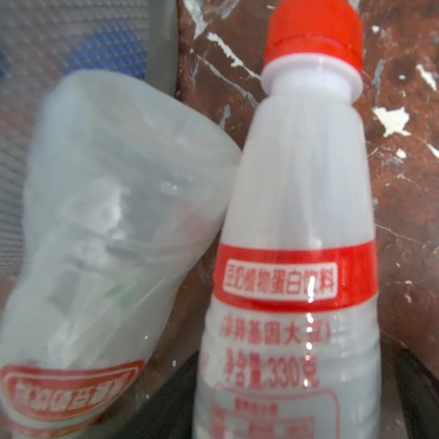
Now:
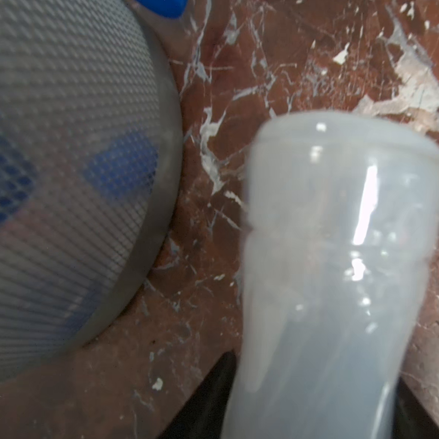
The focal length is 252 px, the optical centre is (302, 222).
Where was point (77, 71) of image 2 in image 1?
out of view
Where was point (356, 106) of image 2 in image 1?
out of view
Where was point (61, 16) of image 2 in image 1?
out of view
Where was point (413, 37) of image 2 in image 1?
out of view
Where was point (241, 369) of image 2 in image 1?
moved
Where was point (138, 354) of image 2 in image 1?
hidden
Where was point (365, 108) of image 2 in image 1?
out of view
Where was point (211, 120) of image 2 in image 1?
out of view
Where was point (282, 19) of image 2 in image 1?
out of view
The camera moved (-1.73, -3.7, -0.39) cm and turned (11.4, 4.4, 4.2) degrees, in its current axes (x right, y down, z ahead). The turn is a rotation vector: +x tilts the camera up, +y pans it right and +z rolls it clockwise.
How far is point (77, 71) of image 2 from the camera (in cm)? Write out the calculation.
In image 1: out of view, so can't triangulate
Depth ≈ 8.4 cm
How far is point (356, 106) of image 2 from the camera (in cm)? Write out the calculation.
In image 1: out of view, so can't triangulate
Depth ≈ 11.2 cm
